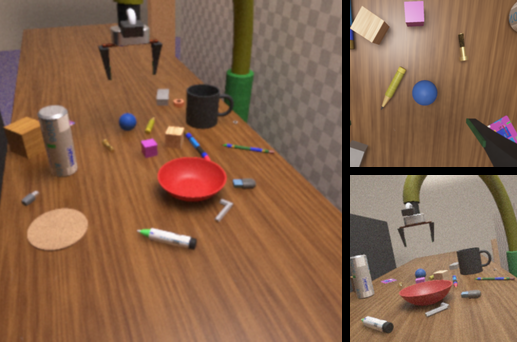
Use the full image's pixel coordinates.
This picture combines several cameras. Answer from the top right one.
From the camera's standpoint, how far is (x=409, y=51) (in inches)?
8.83

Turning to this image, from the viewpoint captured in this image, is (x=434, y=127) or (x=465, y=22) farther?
(x=434, y=127)

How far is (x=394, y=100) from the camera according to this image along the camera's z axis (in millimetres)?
238

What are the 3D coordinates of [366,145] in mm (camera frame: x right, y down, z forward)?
(-132, 122, 248)

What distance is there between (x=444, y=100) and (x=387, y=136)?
5.21 inches

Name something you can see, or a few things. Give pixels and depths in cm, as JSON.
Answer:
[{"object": "block", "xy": [369, 26], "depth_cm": 17.8}, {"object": "ball", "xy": [424, 92], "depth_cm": 19.8}, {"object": "cube", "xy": [414, 13], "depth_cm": 18.8}, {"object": "marker", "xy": [394, 85], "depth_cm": 21.9}, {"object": "bolt", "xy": [462, 48], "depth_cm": 22.1}]

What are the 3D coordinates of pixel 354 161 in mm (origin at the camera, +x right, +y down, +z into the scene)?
(-147, 145, 233)

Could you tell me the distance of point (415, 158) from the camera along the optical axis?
0.871 ft

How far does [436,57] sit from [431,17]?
66 mm

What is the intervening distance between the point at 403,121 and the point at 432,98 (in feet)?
0.287

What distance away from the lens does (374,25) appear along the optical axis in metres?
0.178

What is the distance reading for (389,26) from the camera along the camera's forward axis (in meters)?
0.213

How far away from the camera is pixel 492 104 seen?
260 millimetres

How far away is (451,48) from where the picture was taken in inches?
9.10

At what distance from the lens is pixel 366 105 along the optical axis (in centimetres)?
23.4

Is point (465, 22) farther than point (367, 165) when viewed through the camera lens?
No

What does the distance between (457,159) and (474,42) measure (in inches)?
9.24
